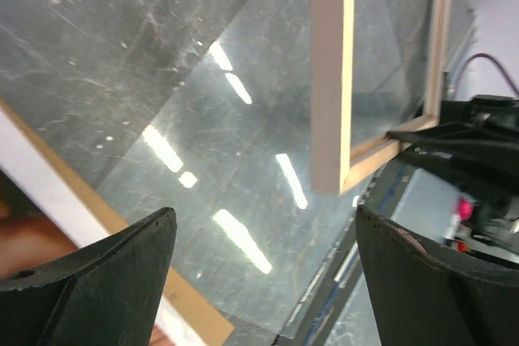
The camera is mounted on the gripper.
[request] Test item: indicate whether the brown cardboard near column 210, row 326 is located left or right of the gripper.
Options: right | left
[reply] left
